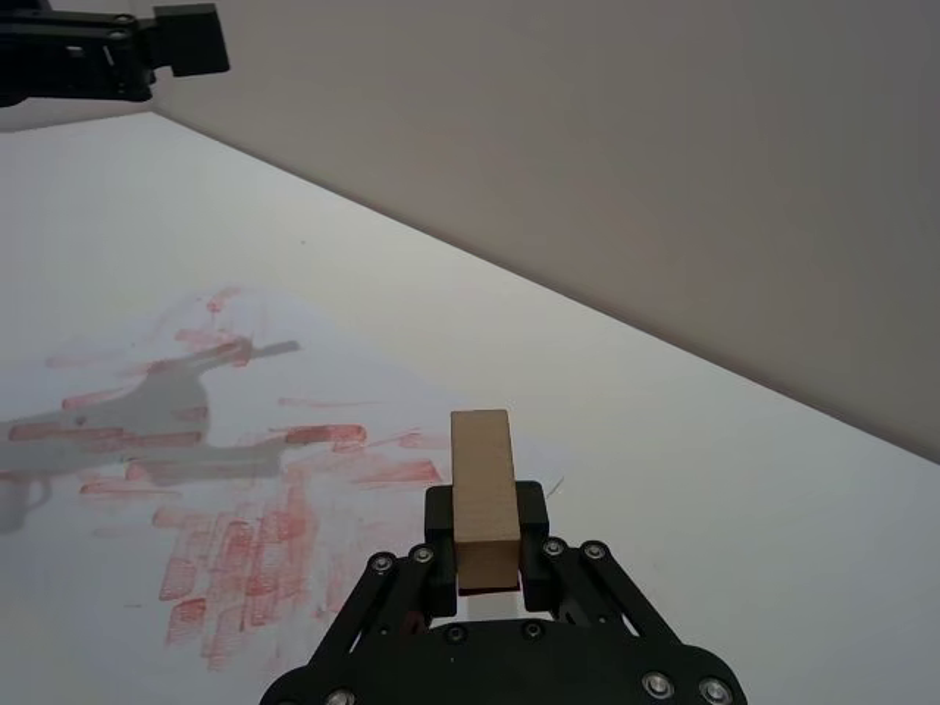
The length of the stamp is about 5.0 centimetres.
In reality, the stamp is 1.8 centimetres wide.
